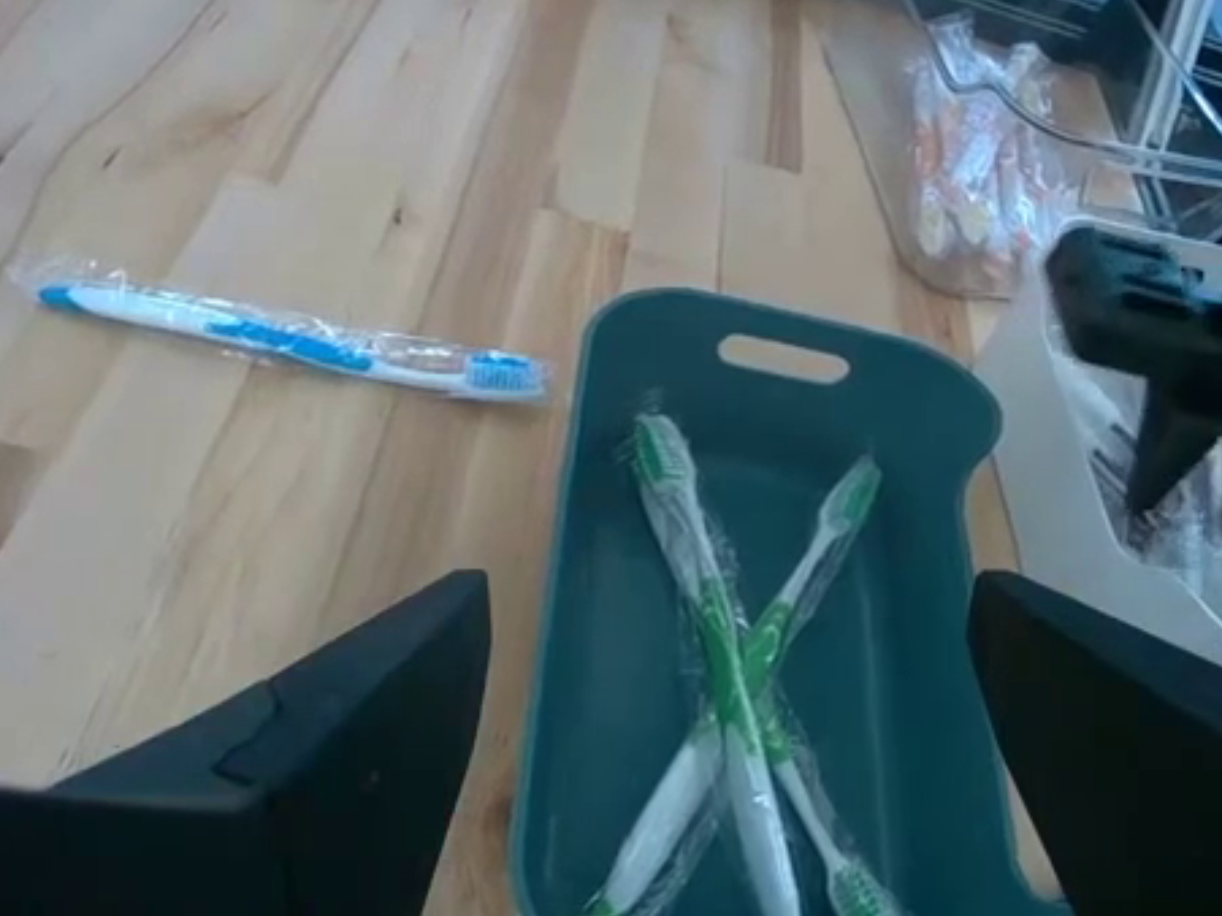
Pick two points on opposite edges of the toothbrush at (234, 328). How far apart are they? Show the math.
True span ≈ 18.8 cm
Edges: (36, 291), (542, 386)
Apparent span = √((542 − 36)² + (386 − 291)²) = 515 px
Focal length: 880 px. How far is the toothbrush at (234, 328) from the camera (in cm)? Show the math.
Depth = focal length × true span / apparent span = 880 × 18.8 / 515 = 32.1 cm
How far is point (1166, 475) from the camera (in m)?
0.31
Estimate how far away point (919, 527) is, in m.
0.32
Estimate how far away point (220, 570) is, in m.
0.28
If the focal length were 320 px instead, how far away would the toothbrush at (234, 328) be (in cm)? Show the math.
Depth = focal length × true span / apparent span = 320 × 18.8 / 515 = 11.7 cm
